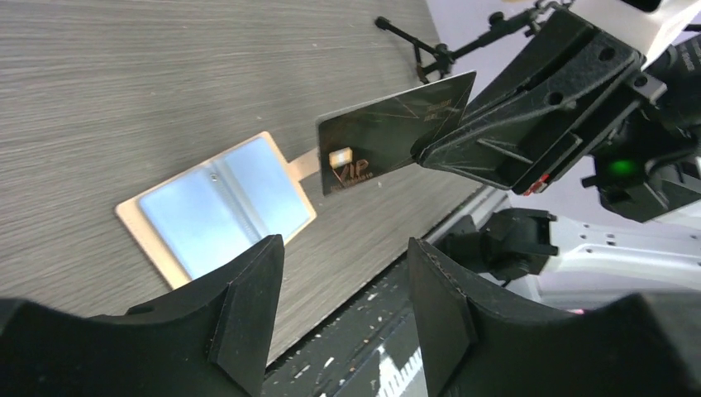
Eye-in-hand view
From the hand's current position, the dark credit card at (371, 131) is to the right.
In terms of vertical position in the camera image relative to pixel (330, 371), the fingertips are further up.
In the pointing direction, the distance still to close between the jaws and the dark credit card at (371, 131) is 0.05 m.
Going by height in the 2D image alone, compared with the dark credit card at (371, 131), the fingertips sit lower.
